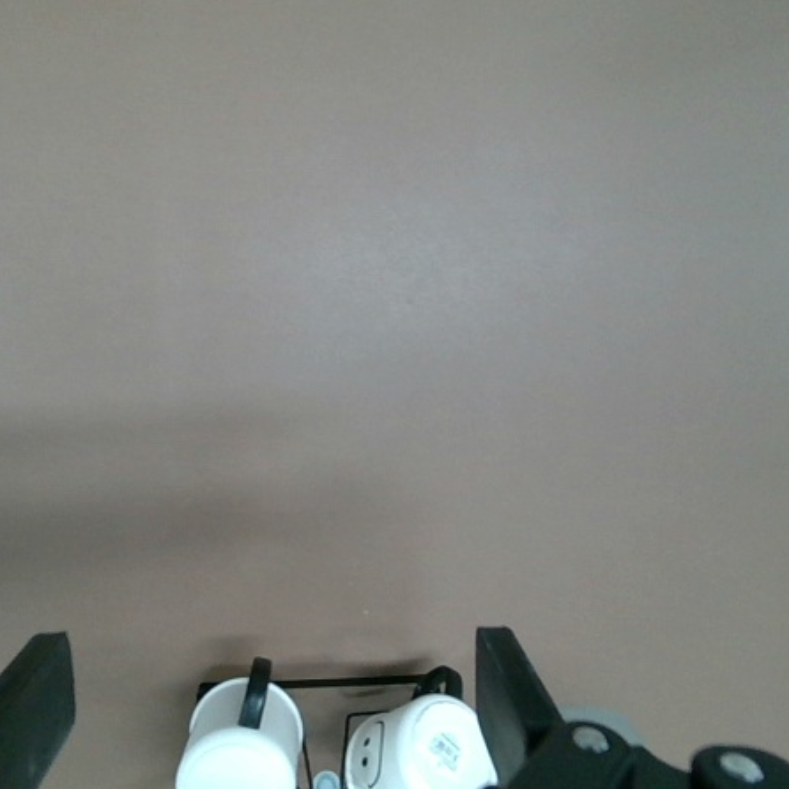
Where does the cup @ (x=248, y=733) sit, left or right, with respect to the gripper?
Left

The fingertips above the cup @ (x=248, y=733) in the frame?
Yes

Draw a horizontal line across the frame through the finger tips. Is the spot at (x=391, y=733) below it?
Yes

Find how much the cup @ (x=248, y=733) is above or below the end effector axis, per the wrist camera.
Down: 0.224 meters

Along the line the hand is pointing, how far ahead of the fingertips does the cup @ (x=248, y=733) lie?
0.305 meters

